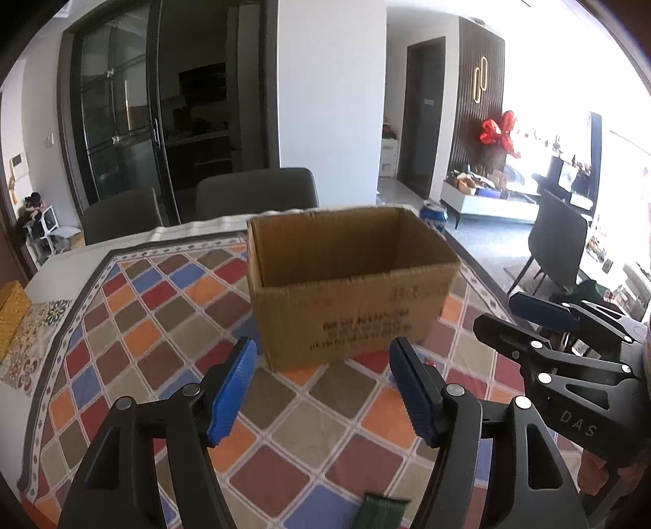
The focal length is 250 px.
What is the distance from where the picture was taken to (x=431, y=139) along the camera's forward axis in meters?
2.51

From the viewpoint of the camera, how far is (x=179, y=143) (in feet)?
8.35

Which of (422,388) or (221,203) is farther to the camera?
(221,203)

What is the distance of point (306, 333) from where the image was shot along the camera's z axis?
262 mm

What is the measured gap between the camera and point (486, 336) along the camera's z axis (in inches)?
4.89

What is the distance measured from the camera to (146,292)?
42.0 centimetres

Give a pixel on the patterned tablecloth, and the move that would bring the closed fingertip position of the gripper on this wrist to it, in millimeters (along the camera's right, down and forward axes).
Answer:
(134, 325), offset (-339, 53, 222)

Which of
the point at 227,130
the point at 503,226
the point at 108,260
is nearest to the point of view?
the point at 108,260

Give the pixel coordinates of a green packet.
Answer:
(381,510)

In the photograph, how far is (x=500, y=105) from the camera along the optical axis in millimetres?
1683

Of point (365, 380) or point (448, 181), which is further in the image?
point (448, 181)

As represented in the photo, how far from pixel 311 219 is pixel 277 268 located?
9.2 cm

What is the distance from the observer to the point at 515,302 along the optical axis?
0.15 metres

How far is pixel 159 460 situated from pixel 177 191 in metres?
3.54

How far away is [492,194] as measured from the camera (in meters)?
1.98

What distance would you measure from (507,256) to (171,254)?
2.50 m

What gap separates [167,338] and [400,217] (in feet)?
1.37

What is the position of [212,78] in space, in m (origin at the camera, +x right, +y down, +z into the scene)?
(-1.432, -2.576, 2.252)

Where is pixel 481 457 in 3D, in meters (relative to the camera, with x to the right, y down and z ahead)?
(0.195, 0.221, 0.197)
